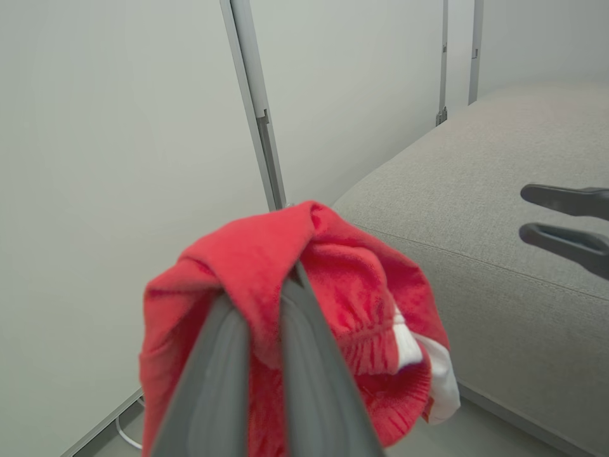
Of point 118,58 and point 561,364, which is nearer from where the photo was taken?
point 561,364

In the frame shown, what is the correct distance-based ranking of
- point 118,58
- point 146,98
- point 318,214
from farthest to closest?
point 146,98 > point 118,58 > point 318,214

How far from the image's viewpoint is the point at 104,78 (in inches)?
17.42

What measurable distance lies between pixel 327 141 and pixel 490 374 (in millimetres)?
678

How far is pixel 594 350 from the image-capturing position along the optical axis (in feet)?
1.148

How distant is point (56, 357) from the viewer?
0.478 meters

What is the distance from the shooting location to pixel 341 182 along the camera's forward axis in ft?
3.371

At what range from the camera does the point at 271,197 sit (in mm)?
799

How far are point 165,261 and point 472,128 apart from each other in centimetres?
74.0

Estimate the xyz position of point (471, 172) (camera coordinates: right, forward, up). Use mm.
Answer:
(288, 562, 98)

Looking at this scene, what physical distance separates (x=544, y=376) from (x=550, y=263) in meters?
0.140

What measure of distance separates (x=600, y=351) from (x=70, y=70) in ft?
2.463

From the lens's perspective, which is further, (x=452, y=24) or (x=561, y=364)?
(x=452, y=24)

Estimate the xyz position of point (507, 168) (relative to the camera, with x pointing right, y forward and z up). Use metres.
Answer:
(0.339, 0.547, 0.101)

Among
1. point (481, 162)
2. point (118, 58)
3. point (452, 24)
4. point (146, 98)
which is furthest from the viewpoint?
point (452, 24)

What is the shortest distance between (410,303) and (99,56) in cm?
54.7

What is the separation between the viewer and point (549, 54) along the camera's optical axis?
112.9 cm

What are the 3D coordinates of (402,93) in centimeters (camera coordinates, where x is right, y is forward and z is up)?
(36.5, 118.5, 50.8)

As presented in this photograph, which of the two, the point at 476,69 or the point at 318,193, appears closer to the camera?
the point at 318,193

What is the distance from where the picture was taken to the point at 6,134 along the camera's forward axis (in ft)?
1.196

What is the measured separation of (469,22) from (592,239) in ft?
4.906

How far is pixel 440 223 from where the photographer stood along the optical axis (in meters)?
0.478

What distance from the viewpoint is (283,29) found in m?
0.690
